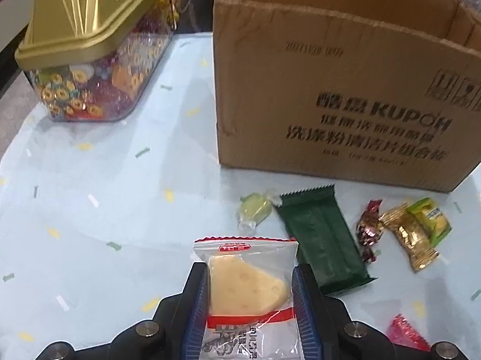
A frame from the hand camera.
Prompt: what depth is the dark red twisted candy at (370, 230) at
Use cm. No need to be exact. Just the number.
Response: 22

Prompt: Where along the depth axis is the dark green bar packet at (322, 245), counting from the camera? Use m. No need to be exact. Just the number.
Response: 0.22

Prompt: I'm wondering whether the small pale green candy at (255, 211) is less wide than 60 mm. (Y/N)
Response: Y

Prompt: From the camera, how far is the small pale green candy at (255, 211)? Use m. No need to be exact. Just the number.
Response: 0.23

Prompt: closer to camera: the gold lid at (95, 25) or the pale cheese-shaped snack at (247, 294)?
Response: pale cheese-shaped snack

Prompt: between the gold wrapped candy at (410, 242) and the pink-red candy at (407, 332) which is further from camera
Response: gold wrapped candy

